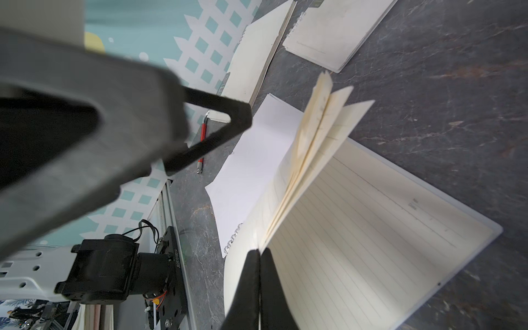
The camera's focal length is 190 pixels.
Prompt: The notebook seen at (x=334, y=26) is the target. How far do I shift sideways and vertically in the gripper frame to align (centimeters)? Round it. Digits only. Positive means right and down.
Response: +10, -13

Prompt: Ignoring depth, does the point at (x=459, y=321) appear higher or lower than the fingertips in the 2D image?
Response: lower

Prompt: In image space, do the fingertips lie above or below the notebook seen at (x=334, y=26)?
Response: below

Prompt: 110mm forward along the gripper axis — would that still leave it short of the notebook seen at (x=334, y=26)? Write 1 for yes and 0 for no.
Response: 1

